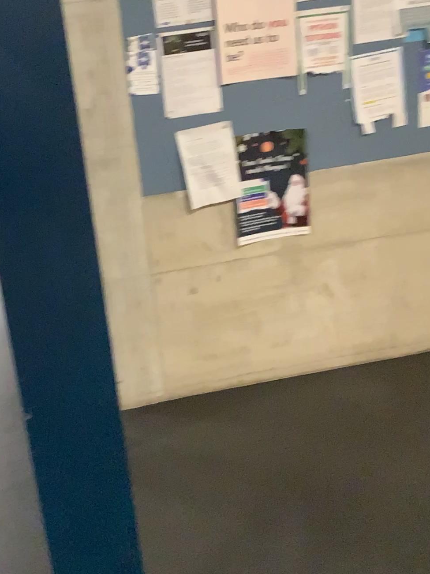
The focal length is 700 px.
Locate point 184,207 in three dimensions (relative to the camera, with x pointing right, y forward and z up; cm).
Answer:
(-12, 262, 30)

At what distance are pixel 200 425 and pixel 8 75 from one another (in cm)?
189

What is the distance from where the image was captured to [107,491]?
4.16ft

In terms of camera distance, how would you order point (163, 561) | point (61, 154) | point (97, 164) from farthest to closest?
1. point (97, 164)
2. point (163, 561)
3. point (61, 154)

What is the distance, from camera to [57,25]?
3.27 feet

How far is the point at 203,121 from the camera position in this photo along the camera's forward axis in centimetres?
253

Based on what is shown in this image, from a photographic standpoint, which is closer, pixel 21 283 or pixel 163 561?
pixel 21 283

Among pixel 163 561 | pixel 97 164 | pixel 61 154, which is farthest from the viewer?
pixel 97 164

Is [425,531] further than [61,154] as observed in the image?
Yes

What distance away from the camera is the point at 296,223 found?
2.74 m

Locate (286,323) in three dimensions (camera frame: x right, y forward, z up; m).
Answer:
(0.29, 2.90, -0.15)

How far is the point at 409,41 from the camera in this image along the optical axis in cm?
260

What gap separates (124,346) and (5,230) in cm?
171

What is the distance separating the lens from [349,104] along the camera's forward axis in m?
2.64

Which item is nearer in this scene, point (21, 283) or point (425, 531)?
point (21, 283)

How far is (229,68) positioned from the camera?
8.15 feet

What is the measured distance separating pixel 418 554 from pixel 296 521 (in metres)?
0.35

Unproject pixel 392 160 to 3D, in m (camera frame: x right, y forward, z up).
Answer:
(0.69, 2.76, 0.49)

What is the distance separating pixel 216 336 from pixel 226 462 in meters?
0.57

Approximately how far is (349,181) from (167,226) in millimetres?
734

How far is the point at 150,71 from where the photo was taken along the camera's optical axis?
2.43 meters

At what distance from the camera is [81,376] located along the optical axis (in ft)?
3.89

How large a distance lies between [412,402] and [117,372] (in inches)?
44.6
